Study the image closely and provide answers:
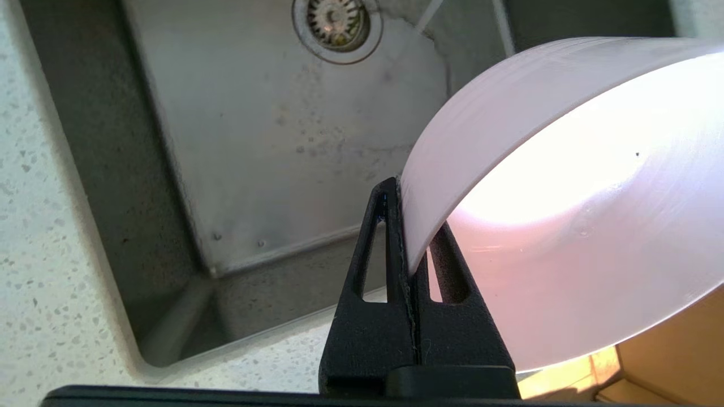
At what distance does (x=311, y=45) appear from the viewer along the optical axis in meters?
0.46

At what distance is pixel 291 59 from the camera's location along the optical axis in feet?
1.50

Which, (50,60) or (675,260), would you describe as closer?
(675,260)

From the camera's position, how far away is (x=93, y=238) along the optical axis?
0.693ft

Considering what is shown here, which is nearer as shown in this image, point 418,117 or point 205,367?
point 205,367

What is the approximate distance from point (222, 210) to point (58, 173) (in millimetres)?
220

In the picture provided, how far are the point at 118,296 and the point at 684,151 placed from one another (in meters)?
0.29

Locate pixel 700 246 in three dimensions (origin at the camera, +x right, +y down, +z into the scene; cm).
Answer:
(12.9, 1.5, 14.0)

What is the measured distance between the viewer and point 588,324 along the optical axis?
0.503 ft

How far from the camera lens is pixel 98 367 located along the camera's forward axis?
205 mm

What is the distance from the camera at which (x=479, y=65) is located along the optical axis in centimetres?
52.6

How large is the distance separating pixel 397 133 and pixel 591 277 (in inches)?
13.90

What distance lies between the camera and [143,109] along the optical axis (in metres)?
0.38

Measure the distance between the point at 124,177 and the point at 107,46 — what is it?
0.14m

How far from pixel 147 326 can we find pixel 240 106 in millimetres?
279

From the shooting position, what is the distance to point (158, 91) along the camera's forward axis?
41.3cm

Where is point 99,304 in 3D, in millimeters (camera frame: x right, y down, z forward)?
(-150, 55, 207)

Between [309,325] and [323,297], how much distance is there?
4.0 cm

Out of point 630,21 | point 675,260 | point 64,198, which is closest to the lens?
point 675,260

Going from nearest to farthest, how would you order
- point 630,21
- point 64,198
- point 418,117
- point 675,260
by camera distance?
point 675,260
point 64,198
point 630,21
point 418,117

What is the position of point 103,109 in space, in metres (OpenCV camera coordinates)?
(-0.199, -0.075, 0.279)

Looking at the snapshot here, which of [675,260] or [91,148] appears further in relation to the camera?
[91,148]

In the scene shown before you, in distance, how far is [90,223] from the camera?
213 millimetres
